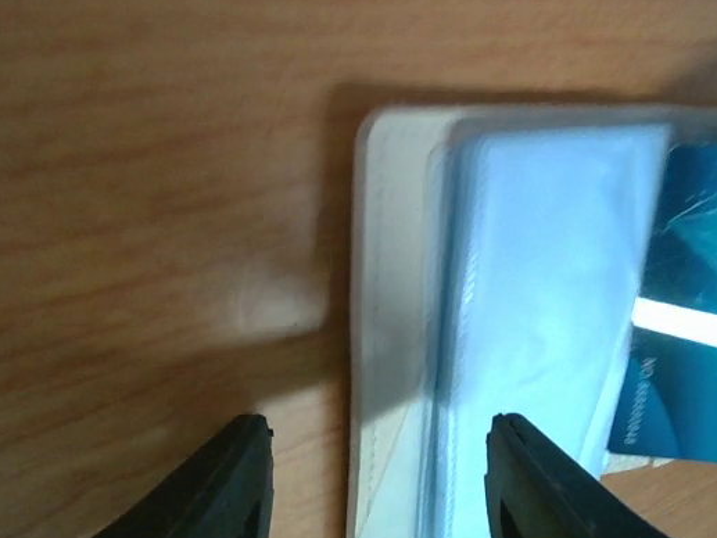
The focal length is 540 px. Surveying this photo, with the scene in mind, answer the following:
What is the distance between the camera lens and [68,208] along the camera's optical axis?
0.240ft

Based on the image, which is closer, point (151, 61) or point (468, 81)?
point (151, 61)

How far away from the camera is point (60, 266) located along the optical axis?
7.5 cm

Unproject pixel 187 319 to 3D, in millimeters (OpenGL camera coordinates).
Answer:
(-27, -8, -87)

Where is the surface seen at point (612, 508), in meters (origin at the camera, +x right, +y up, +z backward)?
(0.029, -0.027, -0.061)

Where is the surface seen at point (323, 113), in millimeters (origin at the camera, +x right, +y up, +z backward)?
(-6, 25, -86)

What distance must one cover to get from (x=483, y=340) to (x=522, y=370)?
15mm

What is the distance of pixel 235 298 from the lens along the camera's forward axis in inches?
3.52

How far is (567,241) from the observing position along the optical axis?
108mm

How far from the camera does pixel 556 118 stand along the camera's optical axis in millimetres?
103

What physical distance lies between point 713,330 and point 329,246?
0.315 ft

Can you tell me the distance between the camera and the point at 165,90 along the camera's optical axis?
0.074 metres

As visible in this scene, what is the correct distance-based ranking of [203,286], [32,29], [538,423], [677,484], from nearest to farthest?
[32,29], [203,286], [538,423], [677,484]

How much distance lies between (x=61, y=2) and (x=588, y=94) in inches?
3.86

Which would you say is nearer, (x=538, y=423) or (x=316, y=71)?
(x=316, y=71)

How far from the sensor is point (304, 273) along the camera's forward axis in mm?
94

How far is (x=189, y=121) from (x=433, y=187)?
0.042 meters

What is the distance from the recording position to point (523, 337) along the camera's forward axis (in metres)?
0.111

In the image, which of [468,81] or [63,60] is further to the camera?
[468,81]

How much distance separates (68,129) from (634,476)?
19.0cm

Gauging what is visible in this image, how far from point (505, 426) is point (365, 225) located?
0.132 ft

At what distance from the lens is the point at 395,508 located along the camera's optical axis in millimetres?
118

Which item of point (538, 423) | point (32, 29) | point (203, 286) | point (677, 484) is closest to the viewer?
point (32, 29)
